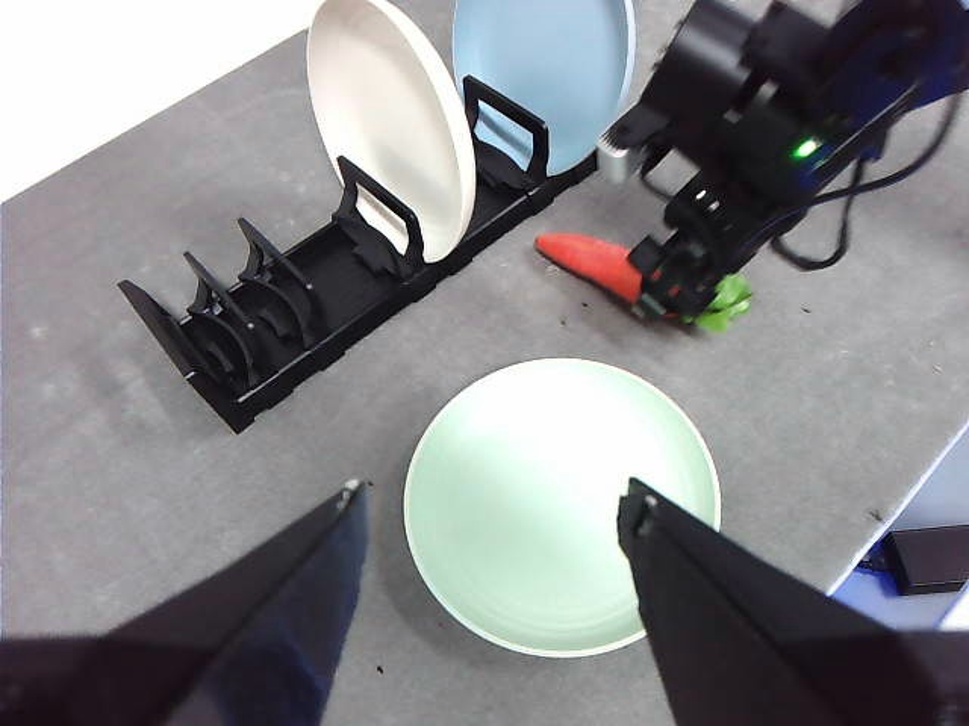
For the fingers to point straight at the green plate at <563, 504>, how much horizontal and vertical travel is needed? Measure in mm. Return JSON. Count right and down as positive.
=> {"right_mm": 46, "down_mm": 177}
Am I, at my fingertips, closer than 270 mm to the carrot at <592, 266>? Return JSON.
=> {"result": false}
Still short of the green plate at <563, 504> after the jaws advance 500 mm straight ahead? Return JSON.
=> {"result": false}
